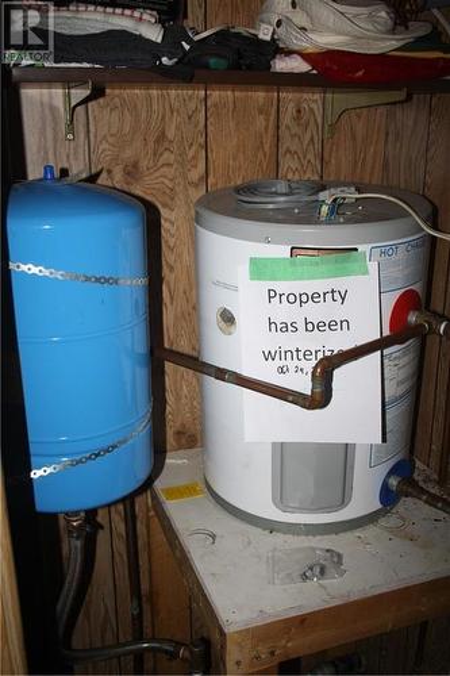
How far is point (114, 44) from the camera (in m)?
0.839
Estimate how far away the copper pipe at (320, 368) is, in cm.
86.2
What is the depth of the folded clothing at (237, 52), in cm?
92.8
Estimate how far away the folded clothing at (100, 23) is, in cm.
86.0
